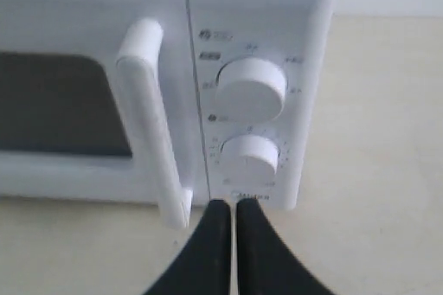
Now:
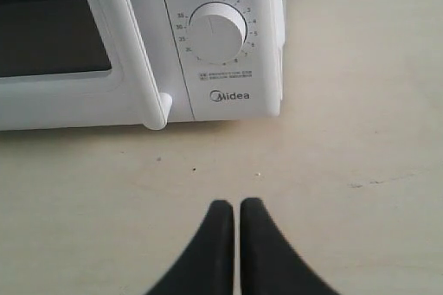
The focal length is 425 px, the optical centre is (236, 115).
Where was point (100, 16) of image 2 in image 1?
[132, 131]
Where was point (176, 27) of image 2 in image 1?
[208, 147]
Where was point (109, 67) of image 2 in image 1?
[130, 158]
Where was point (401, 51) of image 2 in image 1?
[407, 125]
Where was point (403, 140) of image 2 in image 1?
[407, 245]
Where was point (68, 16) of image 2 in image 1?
[95, 121]
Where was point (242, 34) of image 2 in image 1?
[276, 166]
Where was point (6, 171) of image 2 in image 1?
[18, 242]
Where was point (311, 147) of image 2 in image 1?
[321, 244]
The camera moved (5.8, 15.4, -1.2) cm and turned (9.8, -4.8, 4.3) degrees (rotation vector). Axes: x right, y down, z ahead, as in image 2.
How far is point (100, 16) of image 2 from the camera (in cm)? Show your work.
Match in image 1: (132, 131)
Lens distortion: small
With the camera's turn undone = (132, 131) rotated by (-9.8, 4.8, -4.3) degrees = (171, 211)
Disparity in y = 211 - 16 = 195 px
Pixels from centre = 211 - 115 = 96 px
Depth = (focal length * move down - pixels from centre * move ahead) / disparity = (425 * 15.4 - 96 * (-1.2)) / 195 = (6545 - (-115.2)) / 195 = 6660.2 / 195 = 34.2 cm
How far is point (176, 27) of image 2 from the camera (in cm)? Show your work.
Match in image 1: (208, 147)
Lens distortion: small
With the camera's turn undone = (208, 147) rotated by (-9.8, 4.8, -4.3) degrees = (249, 222)
Disparity in y = 222 - 27 = 195 px
Pixels from centre = 222 - 115 = 107 px
Depth = (focal length * move down - pixels from centre * move ahead) / disparity = (425 * 15.4 - 107 * (-1.2)) / 195 = (6545 - (-128.4)) / 195 = 6673.4 / 195 = 34.2 cm
